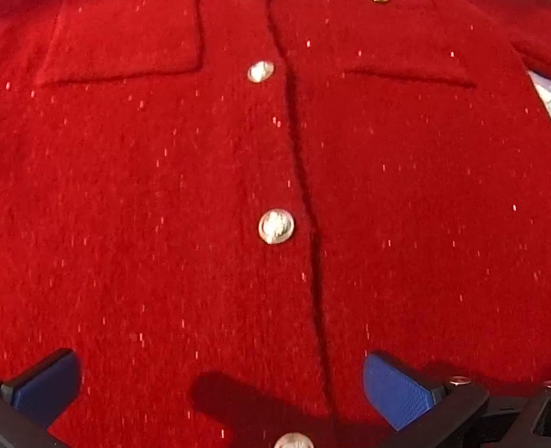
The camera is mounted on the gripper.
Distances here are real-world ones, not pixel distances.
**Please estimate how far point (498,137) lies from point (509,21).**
18.5 centimeters

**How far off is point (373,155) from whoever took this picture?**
26.0 centimeters

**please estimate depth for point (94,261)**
21.1 centimeters

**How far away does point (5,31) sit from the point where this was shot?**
27.9 centimeters

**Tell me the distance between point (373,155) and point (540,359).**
15.4 centimeters

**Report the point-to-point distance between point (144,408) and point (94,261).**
8.0 centimeters

